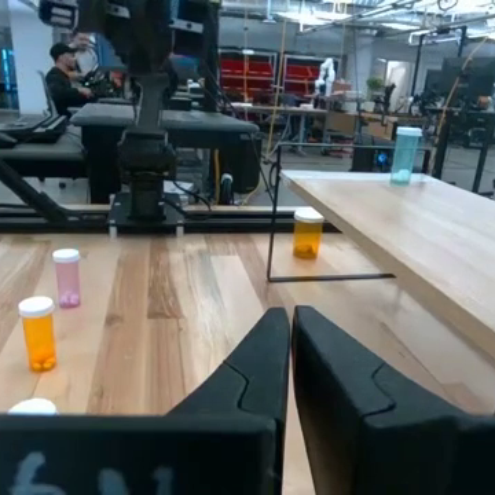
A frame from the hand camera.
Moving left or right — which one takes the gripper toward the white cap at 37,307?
left
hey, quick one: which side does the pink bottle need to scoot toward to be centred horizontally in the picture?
right
